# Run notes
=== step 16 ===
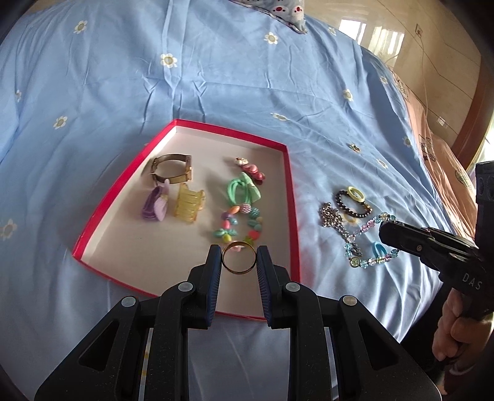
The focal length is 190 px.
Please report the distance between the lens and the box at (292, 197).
235mm
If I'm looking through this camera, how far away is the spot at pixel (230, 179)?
271mm
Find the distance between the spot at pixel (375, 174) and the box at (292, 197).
291mm
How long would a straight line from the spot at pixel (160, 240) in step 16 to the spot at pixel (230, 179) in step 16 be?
134mm
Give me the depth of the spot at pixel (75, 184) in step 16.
210mm
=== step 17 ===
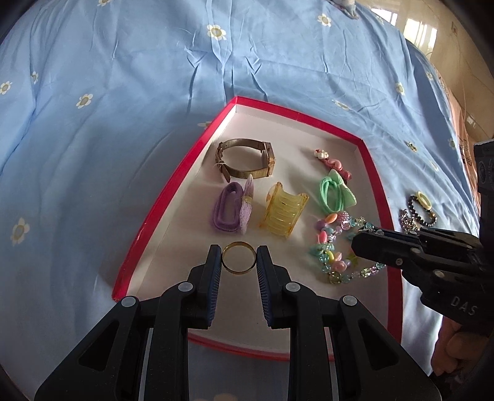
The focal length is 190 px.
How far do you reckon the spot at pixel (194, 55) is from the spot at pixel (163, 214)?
365mm
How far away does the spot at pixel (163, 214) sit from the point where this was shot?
136mm
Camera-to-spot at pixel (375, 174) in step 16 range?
362mm
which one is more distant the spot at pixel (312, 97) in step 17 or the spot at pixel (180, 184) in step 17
The spot at pixel (312, 97) in step 17
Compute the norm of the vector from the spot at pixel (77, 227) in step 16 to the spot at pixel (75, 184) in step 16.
92mm
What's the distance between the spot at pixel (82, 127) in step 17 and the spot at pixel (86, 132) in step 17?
32mm
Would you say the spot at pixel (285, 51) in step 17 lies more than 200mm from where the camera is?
Yep
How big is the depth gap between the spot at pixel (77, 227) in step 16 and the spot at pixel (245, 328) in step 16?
22mm
